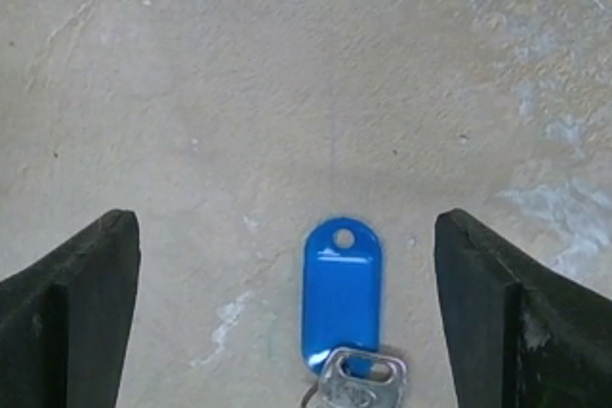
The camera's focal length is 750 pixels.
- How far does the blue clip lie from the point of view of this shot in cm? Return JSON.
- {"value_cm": 21.1}
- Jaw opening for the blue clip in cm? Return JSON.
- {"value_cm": 2.2}
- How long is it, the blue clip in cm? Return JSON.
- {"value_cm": 3.7}
